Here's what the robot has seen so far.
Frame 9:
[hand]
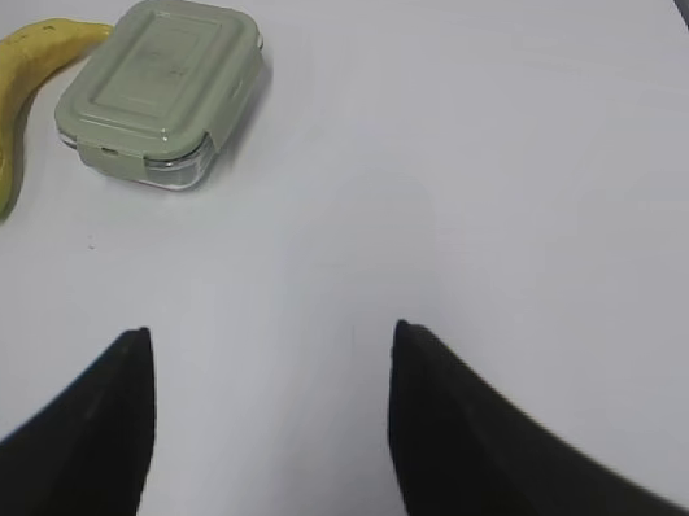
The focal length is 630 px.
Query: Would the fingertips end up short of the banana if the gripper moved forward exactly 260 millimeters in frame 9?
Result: yep
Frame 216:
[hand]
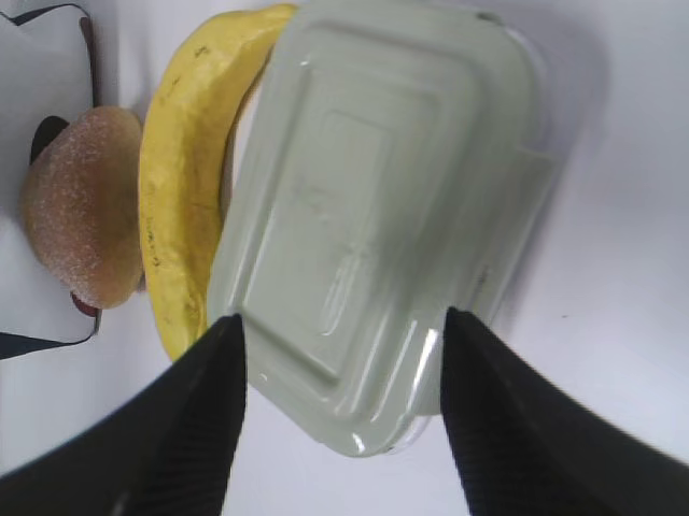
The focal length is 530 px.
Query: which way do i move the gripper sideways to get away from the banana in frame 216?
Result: right
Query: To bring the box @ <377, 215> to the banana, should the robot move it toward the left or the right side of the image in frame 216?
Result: left
